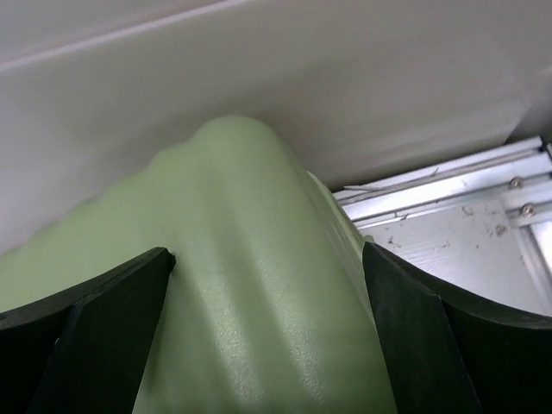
Depth estimate for the point at [504, 276], please. (Unit: millimetres) Tell me briefly. -> Roughly 319 mm from the viewpoint.
Depth estimate for the point at [109, 30], please. (Unit: millimetres) Tell me briefly. -> Roughly 205 mm from the viewpoint.
Depth estimate for the point at [56, 31], please. (Unit: millimetres) Tell me briefly. -> Roughly 200 mm from the viewpoint.
Depth estimate for the point at [381, 147], please. (Unit: millimetres) Tell me briefly. -> Roughly 345 mm from the viewpoint.
Depth estimate for the point at [452, 130], please. (Unit: millimetres) Tell me briefly. -> Roughly 332 mm from the viewpoint.
Depth estimate for the point at [114, 280], please. (Unit: millimetres) Tell me briefly. -> Roughly 102 mm from the viewpoint.
